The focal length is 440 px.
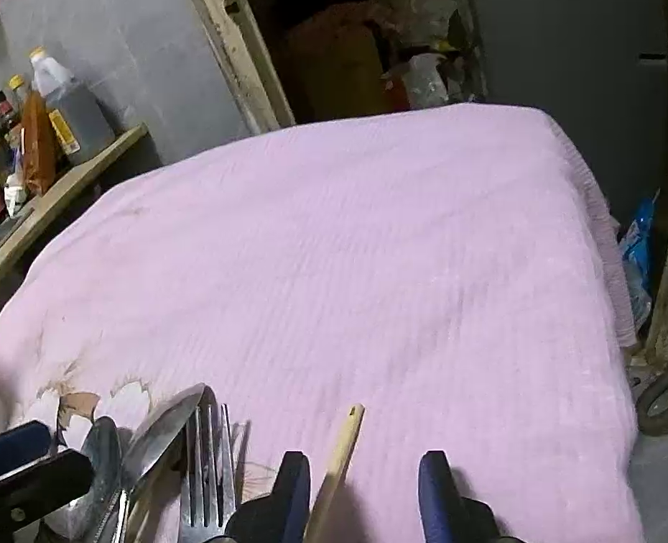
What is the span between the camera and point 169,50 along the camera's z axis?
637mm

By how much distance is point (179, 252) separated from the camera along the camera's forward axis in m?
0.268

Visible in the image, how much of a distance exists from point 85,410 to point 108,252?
152 millimetres

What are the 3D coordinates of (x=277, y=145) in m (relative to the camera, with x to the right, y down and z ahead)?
(-0.045, -0.102, 0.346)

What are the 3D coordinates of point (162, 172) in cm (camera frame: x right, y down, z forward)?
(-16.2, -9.9, 39.4)

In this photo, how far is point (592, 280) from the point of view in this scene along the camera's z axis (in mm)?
160

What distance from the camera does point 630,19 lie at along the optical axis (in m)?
0.679

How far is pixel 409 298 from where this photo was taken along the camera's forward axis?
0.180 metres

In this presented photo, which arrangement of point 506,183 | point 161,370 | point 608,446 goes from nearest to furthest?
point 608,446 → point 161,370 → point 506,183

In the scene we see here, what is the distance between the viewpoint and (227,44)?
62.4cm

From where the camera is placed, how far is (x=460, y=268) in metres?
0.184

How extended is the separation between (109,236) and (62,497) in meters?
0.242

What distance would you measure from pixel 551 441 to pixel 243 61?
68.9cm

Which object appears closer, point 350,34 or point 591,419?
point 591,419

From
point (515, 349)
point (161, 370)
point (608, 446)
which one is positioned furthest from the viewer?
point (161, 370)

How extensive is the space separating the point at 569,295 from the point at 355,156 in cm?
17.8

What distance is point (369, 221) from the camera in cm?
22.9

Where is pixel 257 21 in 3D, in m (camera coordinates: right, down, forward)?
(-0.129, -0.420, 0.645)

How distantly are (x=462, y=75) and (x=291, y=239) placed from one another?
1.495m

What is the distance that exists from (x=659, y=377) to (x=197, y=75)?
109.0 cm

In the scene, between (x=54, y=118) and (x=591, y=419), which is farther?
(x=54, y=118)

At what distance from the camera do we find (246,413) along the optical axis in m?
0.159

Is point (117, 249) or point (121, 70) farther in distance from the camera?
point (121, 70)
